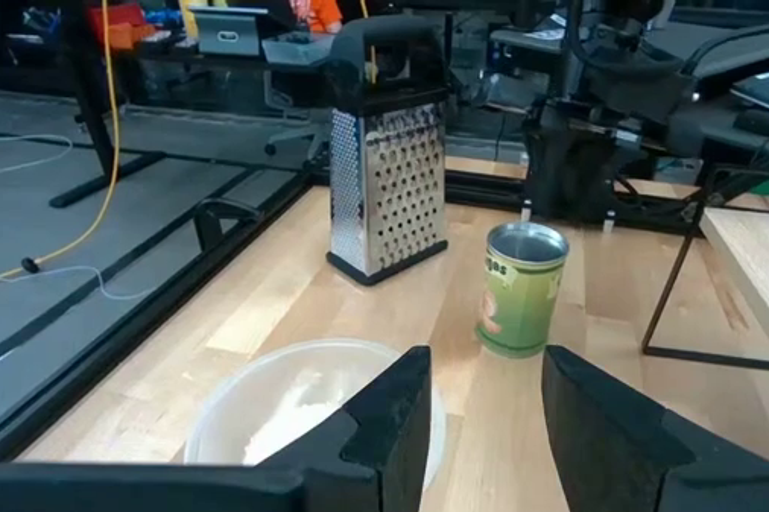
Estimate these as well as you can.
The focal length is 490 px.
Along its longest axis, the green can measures 11.8 cm.
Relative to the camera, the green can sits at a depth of 39.3 cm.
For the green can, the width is 5.8 cm.
